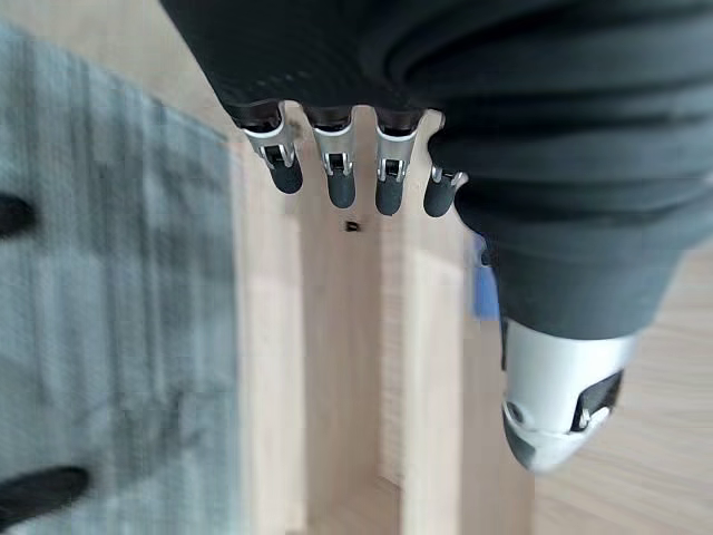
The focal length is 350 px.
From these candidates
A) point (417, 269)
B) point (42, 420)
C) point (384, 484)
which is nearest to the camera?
point (417, 269)

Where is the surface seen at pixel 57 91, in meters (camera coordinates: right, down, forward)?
(-0.426, -0.271, 0.479)

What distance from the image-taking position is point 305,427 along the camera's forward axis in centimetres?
69.7

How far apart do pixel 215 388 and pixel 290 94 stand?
66.6cm

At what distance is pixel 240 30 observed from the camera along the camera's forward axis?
0.198ft

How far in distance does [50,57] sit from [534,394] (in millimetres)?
653

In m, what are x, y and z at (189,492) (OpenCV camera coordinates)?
(-0.314, 0.369, 0.628)

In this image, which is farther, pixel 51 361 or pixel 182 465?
pixel 182 465

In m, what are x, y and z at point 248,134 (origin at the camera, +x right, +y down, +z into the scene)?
(-0.042, -0.056, 0.128)

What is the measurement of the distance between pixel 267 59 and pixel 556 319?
0.234 ft

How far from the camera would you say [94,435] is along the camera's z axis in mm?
528

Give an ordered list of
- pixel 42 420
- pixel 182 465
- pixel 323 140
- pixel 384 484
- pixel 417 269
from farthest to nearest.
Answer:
pixel 384 484
pixel 182 465
pixel 42 420
pixel 417 269
pixel 323 140

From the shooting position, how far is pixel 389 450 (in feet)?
2.692

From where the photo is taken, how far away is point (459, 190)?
0.224 feet

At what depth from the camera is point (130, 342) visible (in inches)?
21.83

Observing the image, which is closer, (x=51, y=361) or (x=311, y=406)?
(x=51, y=361)

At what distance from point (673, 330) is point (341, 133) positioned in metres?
0.555

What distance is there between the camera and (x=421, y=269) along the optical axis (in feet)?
1.186

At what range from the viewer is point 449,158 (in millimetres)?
62

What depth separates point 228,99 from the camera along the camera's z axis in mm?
84

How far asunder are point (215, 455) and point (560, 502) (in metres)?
0.611

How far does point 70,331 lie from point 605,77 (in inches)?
25.79

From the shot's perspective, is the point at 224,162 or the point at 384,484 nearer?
the point at 224,162
